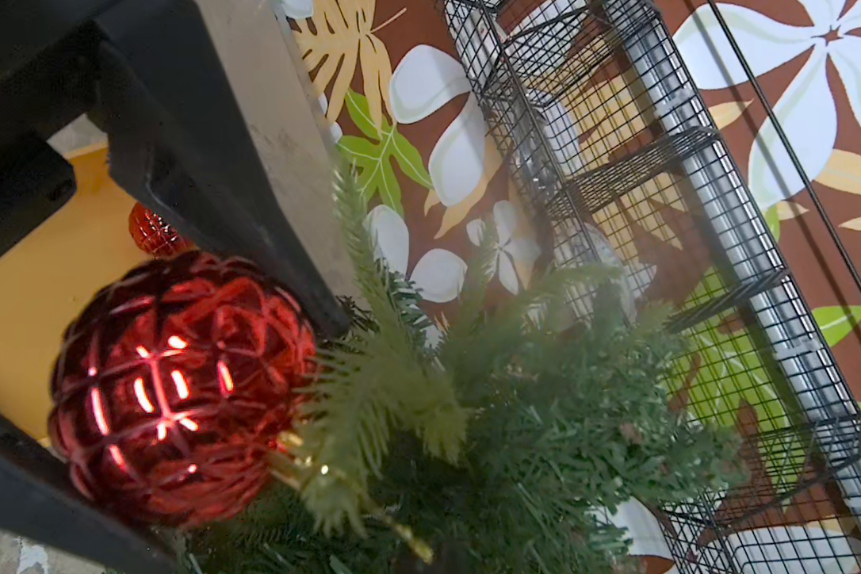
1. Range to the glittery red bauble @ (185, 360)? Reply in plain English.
10cm or so.
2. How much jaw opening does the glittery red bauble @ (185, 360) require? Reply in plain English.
Something like 4cm.
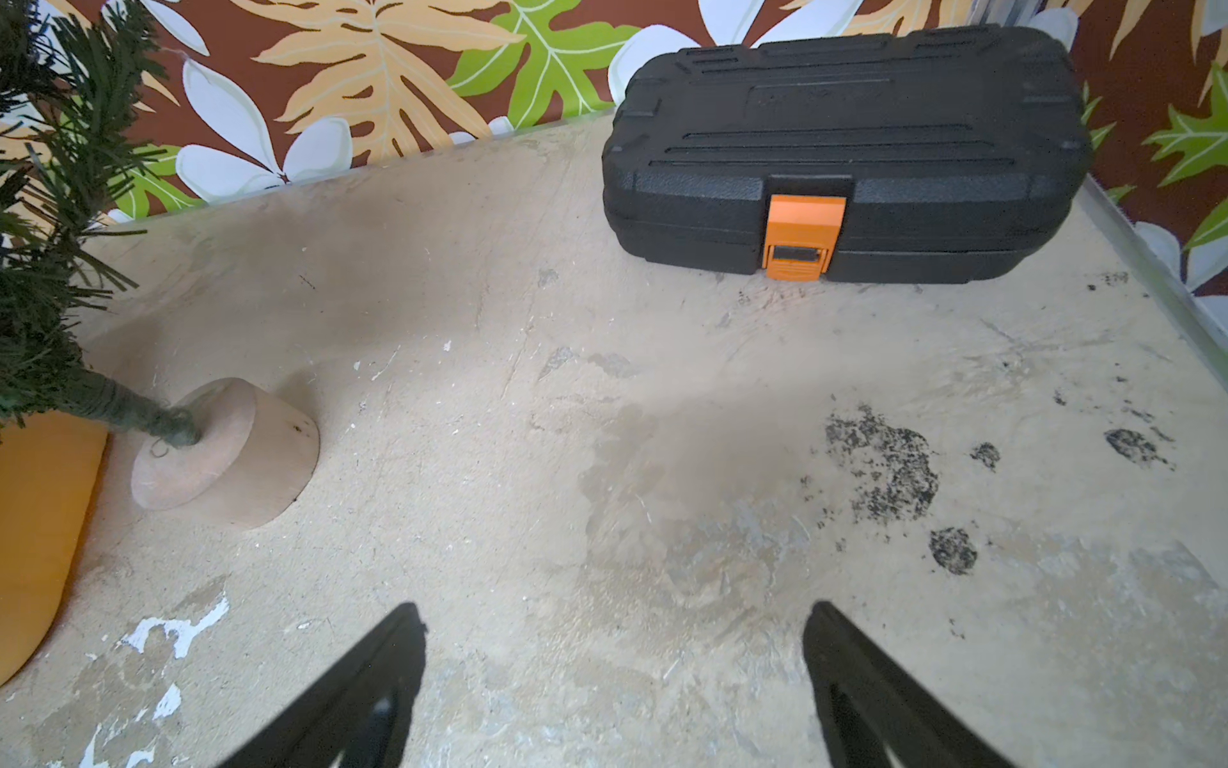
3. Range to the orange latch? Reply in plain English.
23cm or so.
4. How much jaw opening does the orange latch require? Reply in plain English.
Something like 4cm.
